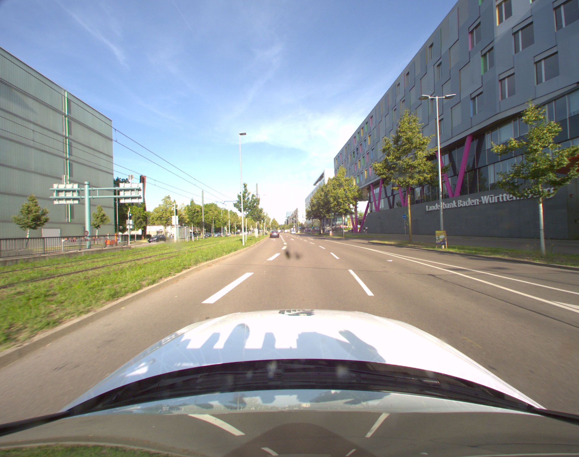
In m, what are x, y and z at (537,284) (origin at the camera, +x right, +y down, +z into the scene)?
(6.08, 1.41, 5.41)

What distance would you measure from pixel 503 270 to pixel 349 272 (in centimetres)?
507

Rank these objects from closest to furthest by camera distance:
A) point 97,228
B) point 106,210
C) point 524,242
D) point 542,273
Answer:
point 542,273 < point 524,242 < point 97,228 < point 106,210

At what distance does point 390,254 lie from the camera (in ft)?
39.8

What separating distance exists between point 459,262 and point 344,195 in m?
30.0

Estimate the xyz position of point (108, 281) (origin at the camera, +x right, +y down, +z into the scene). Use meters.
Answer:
(-5.21, 1.51, 6.10)

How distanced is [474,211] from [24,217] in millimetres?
53054

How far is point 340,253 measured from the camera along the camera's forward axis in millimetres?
12683

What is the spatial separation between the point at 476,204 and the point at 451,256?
1904 cm

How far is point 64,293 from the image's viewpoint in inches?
200

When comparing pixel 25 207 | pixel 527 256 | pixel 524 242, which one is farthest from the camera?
pixel 25 207

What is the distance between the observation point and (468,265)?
8.12 m

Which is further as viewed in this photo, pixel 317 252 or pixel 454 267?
pixel 317 252

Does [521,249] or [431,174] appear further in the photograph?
[431,174]

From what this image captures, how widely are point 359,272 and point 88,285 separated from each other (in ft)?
24.8

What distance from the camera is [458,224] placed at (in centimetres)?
2703

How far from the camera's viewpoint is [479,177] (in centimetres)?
2535

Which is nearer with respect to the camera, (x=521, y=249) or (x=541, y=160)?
(x=541, y=160)

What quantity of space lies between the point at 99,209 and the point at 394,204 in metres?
54.2

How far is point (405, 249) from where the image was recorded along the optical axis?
49.0 feet

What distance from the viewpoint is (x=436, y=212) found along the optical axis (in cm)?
3059

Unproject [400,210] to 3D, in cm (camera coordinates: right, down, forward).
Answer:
(1949, -293, 3946)

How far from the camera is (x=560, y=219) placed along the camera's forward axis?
1714cm
